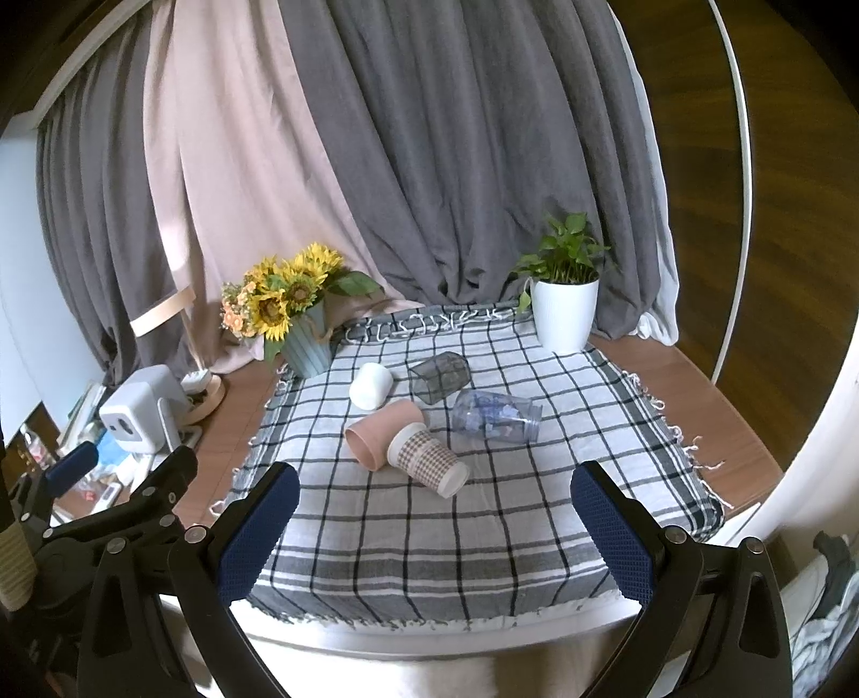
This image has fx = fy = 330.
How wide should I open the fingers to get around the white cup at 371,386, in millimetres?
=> Approx. 64 mm
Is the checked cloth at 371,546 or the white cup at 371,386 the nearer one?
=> The checked cloth
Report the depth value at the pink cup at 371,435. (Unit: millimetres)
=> Approx. 432 mm
